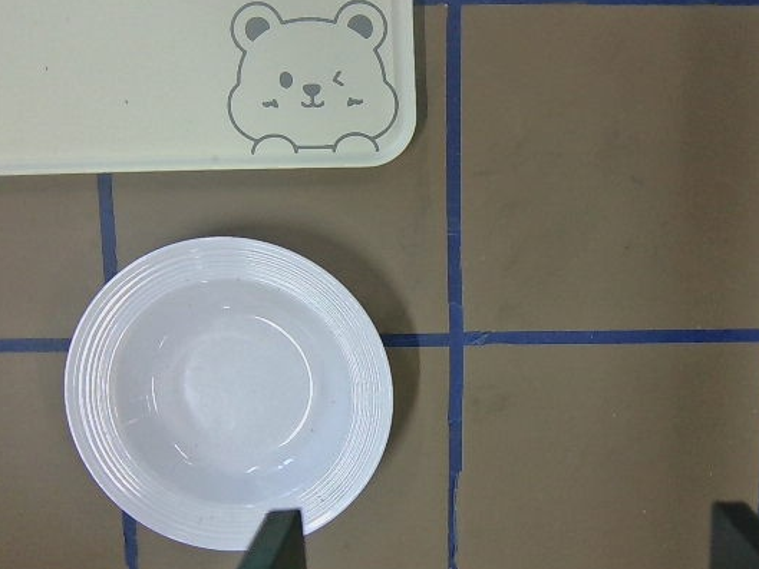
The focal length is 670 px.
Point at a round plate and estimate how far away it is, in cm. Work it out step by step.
Location: (228, 389)
Edges: (72, 430), (384, 352)
Size in pixels = √((384 − 72)² + (430 − 352)²) = 322 px
Real size ≈ 22.0 cm
Distance = focal length × real size ÷ size in pixels = 670 × 22.0 ÷ 322 = 45.8 cm
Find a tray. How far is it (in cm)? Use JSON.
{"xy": [158, 52], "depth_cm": 45.0}
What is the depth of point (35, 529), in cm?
50.3
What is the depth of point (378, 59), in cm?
45.5
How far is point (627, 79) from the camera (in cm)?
46.3
